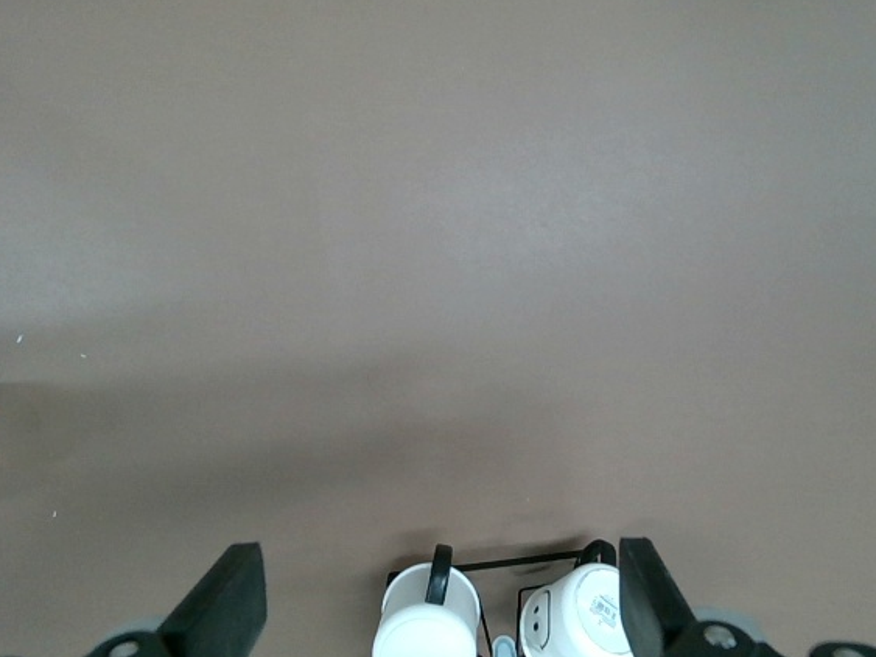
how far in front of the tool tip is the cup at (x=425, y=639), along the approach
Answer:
29.7 cm
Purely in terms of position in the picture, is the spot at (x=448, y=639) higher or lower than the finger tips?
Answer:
lower
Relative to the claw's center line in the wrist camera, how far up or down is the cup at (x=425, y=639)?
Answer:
22.5 cm down
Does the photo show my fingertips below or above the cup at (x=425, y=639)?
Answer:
above
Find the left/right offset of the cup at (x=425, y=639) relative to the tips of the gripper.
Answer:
3.3 cm to the left
